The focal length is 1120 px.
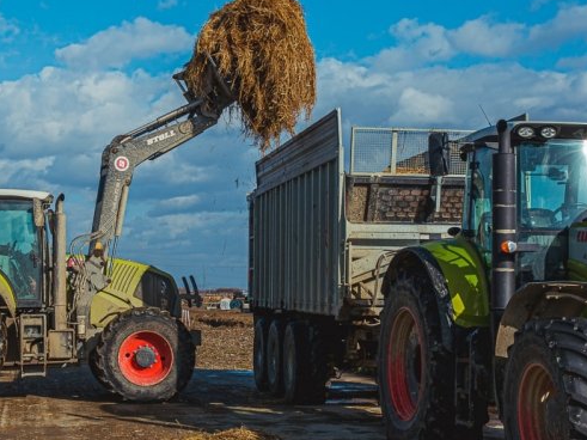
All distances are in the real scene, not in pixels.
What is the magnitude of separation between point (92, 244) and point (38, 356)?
187 centimetres

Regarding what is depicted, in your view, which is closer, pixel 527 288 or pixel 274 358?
pixel 527 288

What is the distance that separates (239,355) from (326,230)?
1212cm

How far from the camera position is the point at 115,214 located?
1608cm

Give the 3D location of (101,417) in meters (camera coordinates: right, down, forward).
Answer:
(-2.24, 2.30, 13.07)

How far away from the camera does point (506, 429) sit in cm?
784

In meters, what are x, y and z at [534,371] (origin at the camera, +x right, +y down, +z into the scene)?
(1.63, 1.02, 7.63)

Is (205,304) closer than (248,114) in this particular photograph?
No

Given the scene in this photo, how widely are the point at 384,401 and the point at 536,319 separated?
10.5ft

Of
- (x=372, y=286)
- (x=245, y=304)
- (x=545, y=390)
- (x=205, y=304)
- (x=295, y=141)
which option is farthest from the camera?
(x=205, y=304)

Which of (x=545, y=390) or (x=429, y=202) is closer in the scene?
(x=545, y=390)

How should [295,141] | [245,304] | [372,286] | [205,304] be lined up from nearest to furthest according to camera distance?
[372,286] < [295,141] < [245,304] < [205,304]

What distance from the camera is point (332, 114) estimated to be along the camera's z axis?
1350 centimetres

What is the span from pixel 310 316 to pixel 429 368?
226 inches

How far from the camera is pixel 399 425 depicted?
33.4 ft

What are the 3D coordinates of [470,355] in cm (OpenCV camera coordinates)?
(142, 109, 903)

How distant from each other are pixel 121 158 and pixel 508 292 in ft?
28.8

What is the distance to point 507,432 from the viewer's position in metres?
7.83

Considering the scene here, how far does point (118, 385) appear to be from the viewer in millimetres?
14633

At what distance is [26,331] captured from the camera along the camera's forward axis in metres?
14.7

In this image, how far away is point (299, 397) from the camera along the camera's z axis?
49.1ft

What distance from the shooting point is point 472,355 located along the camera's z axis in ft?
29.4

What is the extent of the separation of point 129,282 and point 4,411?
2907 mm
